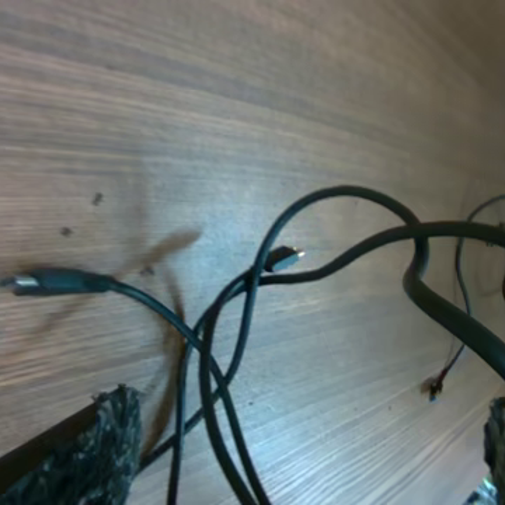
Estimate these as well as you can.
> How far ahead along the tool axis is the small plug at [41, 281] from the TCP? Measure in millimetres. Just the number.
117
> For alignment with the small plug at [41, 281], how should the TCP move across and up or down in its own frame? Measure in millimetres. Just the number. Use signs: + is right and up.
[-133, -34]
